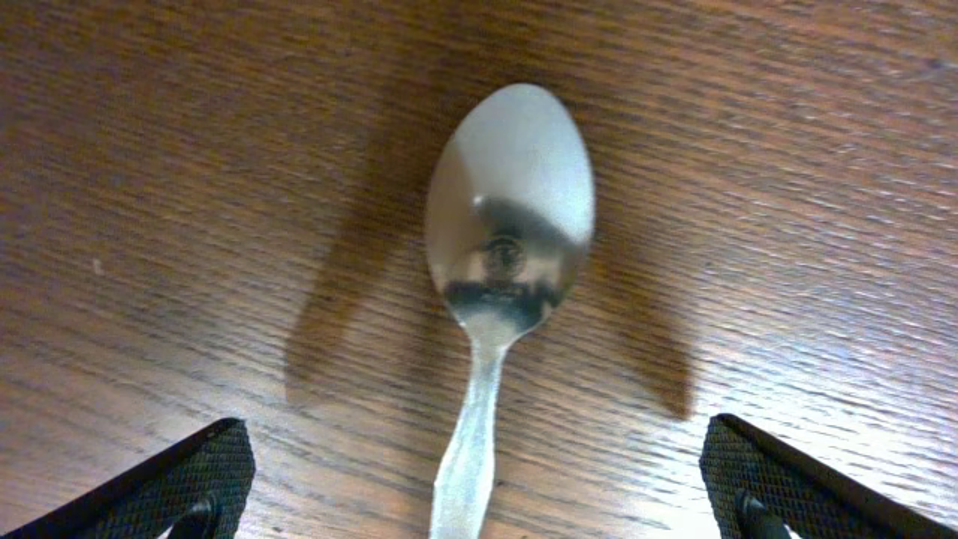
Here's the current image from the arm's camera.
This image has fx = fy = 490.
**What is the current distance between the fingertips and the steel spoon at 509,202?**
4.8 cm

